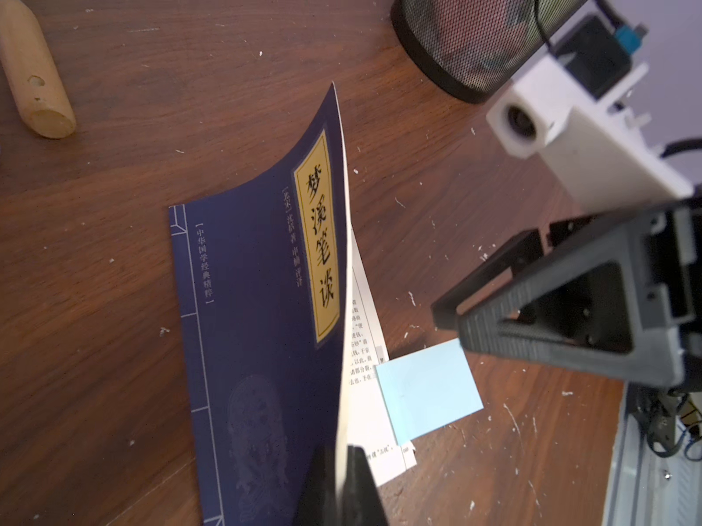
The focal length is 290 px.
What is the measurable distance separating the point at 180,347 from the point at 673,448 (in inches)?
19.97

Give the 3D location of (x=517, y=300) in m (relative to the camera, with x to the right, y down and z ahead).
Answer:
(0.074, 0.016, 0.134)

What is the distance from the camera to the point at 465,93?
1.348 ft

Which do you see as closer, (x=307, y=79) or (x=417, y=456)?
(x=417, y=456)

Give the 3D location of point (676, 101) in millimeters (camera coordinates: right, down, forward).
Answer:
(490, -228, 478)

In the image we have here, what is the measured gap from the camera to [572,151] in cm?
15.0

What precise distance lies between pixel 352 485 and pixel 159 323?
0.463ft

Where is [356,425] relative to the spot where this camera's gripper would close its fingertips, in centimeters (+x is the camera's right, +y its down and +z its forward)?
(0.6, 4.4, 9.7)

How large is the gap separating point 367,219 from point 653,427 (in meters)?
0.402

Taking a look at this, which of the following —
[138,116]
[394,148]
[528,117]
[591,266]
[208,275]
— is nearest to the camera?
[591,266]

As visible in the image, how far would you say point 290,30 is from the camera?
30.8cm

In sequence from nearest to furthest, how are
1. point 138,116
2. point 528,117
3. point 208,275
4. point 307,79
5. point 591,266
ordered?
point 591,266
point 528,117
point 208,275
point 138,116
point 307,79

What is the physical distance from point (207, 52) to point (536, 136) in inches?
9.94

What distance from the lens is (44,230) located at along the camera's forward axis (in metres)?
0.153

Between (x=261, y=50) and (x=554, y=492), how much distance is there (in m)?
0.449

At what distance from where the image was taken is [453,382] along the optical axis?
0.784ft

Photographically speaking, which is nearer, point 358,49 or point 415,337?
point 415,337

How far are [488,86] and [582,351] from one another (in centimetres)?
38.9

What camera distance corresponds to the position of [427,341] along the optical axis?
0.242m

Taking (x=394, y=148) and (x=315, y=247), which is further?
(x=394, y=148)

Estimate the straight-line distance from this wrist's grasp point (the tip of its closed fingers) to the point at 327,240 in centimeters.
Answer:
7.4

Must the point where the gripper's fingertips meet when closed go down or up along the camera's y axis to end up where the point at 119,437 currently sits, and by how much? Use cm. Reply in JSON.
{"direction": "down", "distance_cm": 2.3}

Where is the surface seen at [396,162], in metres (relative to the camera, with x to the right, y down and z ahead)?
(0.046, -0.094, 0.309)

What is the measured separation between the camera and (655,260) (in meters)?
0.123

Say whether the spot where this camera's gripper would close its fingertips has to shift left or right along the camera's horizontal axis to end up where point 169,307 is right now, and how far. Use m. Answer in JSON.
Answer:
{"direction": "left", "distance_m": 0.102}

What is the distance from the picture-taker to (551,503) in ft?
0.794

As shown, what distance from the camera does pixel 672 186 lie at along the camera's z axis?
0.125 m
